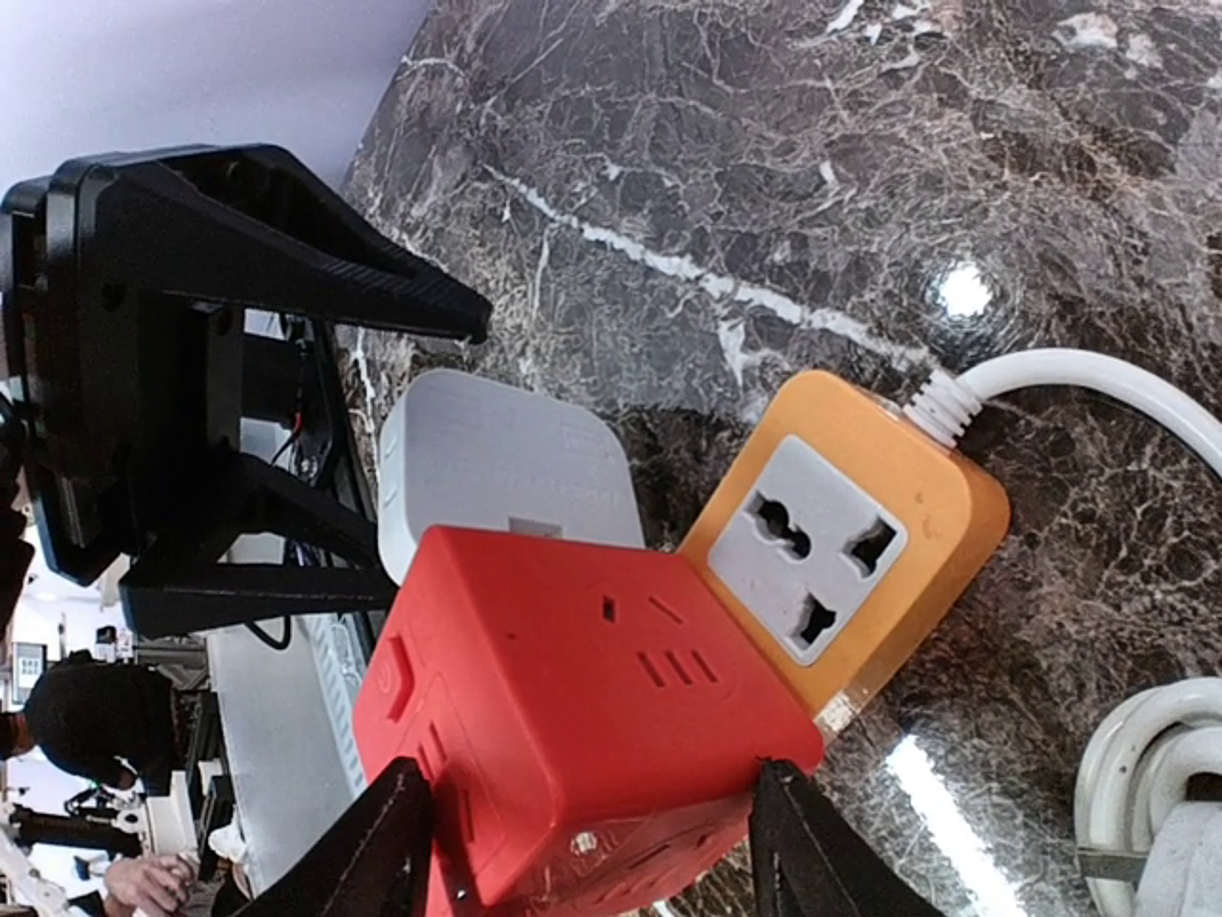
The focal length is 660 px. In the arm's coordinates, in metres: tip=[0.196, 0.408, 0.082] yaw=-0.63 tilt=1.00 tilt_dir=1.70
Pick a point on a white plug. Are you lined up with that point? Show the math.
White plug: at (478, 453)
Spot straight below the gripper: (595, 793)
Offset right in the picture ≈ -0.045 m
Offset up in the picture ≈ 0.063 m
Picture right, in the arm's axes = (cos(yaw), sin(yaw)) = (cos(-0.63), sin(-0.63)) = (0.808, -0.589)
Picture up, in the arm's axes = (-sin(yaw), cos(yaw)) = (0.589, 0.808)
Move = offset right × picture right + offset up × picture up = -0.045 × (0.808, -0.589) + 0.063 × (0.589, 0.808) = (0.001, 0.077) m
Goal = tip + move = (0.196, 0.408) + (0.001, 0.077) = (0.197, 0.485) m
Length of the move = √(0.001² + 0.077²) = 0.077 m
Lined up (within 0.02 m)? 0.077 ≥ 0.02, so no
